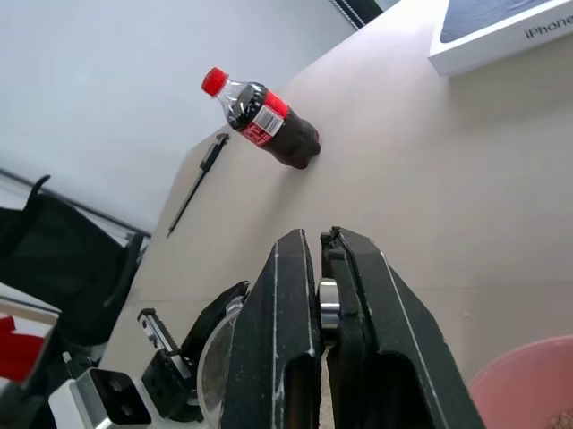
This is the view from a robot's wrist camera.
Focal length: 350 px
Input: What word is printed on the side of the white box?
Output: The word "iPhone" is printed on its side.
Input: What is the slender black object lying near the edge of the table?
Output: It appears to be a pen or marker.
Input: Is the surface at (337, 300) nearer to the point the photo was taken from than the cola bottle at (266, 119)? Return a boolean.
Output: True
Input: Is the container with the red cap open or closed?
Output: It is closed.
